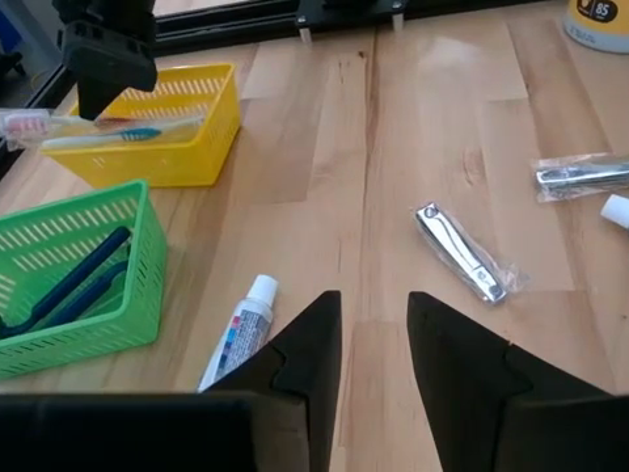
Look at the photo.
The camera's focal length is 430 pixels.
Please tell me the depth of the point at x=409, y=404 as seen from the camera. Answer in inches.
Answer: 8.9 inches.
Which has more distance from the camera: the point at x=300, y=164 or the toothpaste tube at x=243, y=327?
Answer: The point at x=300, y=164.
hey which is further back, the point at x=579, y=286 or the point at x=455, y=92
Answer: The point at x=455, y=92.
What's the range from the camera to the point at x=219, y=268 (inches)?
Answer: 12.5 inches.
